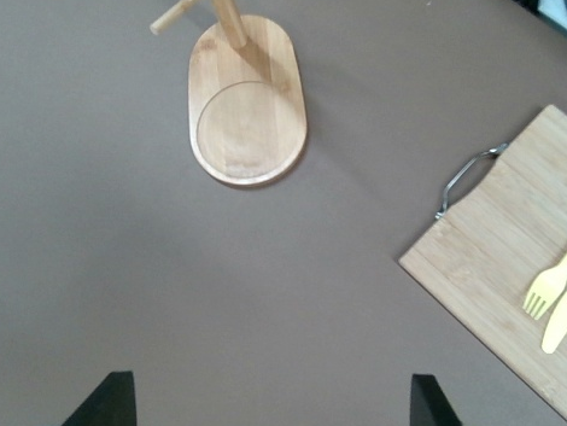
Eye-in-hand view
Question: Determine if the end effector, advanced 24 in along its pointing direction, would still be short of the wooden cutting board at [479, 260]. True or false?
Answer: False

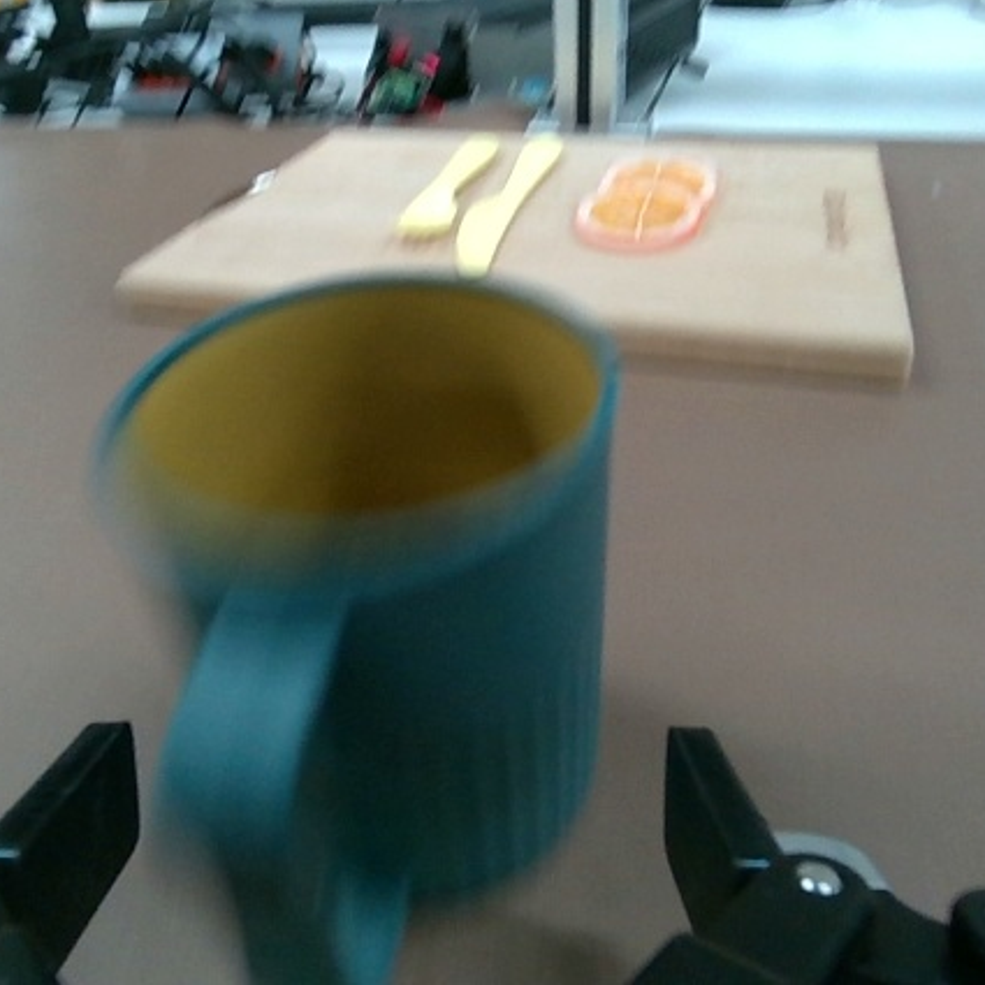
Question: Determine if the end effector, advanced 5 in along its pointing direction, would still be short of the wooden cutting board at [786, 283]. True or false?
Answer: True

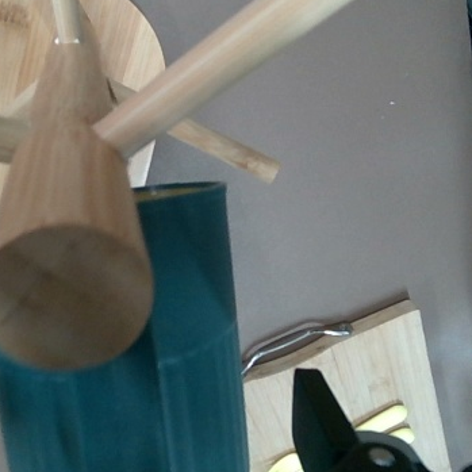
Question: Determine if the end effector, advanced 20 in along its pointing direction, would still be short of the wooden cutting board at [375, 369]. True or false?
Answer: False

